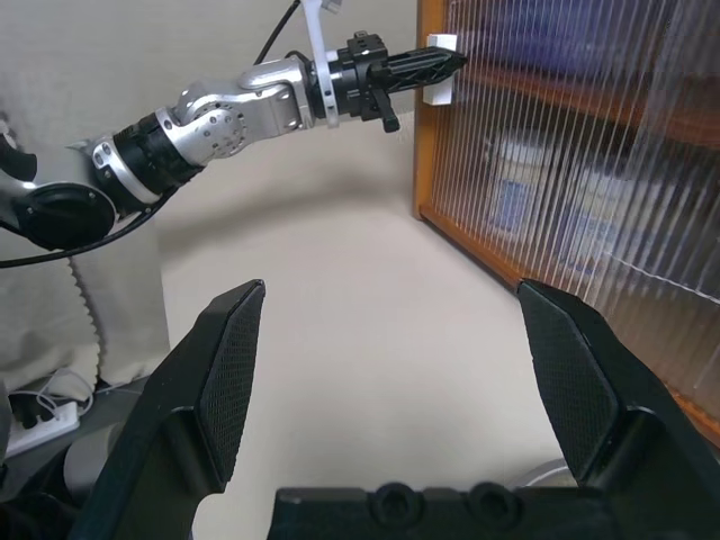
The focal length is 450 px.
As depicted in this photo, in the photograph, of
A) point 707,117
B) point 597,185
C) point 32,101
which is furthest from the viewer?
point 32,101

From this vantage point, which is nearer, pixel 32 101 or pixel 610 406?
pixel 610 406

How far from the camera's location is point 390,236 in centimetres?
46.1

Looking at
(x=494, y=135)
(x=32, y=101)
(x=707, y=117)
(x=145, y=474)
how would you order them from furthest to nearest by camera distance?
(x=32, y=101)
(x=494, y=135)
(x=707, y=117)
(x=145, y=474)

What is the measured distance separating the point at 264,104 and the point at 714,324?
1.063 ft

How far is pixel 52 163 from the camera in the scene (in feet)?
1.029

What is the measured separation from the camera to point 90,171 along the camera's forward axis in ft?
1.085

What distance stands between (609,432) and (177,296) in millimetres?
378

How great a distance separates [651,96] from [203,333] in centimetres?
24.2

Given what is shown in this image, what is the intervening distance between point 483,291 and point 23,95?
904mm

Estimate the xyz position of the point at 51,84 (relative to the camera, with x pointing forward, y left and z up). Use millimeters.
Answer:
(815, 563, 342)

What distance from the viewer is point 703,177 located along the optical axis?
0.206 m

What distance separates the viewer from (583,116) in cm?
25.7

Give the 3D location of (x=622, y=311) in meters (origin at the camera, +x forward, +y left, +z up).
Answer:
(0.270, -0.166, -0.026)

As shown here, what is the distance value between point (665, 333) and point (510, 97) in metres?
0.181

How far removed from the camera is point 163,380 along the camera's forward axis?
7.1cm

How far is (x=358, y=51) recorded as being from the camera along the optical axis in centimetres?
34.7

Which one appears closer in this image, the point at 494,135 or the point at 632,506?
the point at 632,506

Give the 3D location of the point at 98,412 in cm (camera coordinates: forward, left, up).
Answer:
(101.6, 59.2, -33.4)

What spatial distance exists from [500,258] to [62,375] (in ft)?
3.393

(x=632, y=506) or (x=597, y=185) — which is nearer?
(x=632, y=506)

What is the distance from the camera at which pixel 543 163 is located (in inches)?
11.61

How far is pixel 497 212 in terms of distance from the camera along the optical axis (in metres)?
0.353
